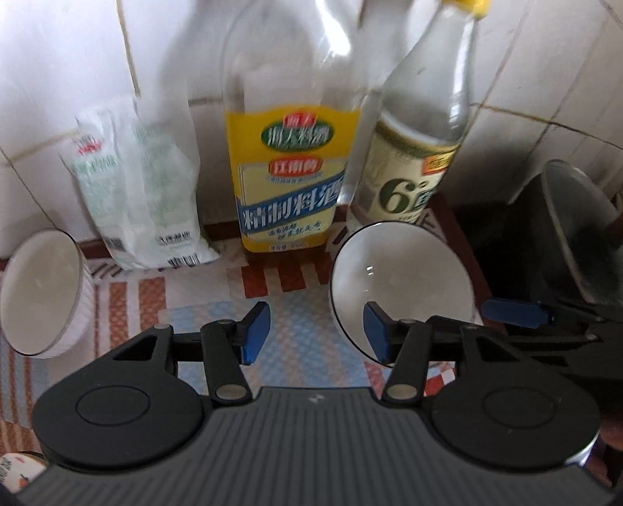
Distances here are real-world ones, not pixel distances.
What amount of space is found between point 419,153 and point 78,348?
1.083 feet

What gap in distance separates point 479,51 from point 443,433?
0.873 feet

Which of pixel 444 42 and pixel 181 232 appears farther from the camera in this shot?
pixel 181 232

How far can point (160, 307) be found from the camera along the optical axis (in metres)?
0.226

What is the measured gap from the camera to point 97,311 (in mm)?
212

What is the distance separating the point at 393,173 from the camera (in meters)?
0.199

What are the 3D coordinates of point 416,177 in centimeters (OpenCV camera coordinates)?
(7.3, -4.5, 19.4)

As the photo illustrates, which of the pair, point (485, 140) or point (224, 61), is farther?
point (485, 140)

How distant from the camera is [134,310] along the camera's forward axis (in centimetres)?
22.0

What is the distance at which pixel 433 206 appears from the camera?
327 millimetres

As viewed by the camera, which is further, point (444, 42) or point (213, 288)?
point (213, 288)

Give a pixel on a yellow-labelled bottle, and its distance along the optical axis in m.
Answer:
(291, 174), 0.166 m

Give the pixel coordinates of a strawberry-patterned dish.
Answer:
(15, 467)

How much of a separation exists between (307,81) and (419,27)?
108 mm

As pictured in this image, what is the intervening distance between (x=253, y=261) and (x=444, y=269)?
0.167 meters

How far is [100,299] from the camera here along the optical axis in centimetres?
21.9

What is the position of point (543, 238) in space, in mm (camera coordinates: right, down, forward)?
(220, -2, 214)

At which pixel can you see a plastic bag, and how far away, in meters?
[143,202], 0.193 meters

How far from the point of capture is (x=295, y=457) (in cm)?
4.1

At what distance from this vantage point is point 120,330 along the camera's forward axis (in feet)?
0.686

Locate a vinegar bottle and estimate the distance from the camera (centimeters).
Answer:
(412, 167), 18.7 centimeters
